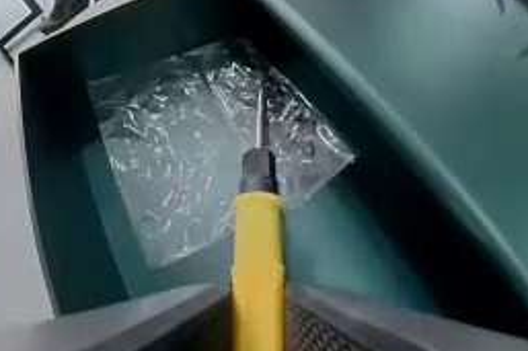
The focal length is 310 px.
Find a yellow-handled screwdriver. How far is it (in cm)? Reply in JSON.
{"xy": [257, 308], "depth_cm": 9.1}
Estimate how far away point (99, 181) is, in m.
0.152
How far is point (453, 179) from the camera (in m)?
0.083
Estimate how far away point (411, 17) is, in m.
0.121
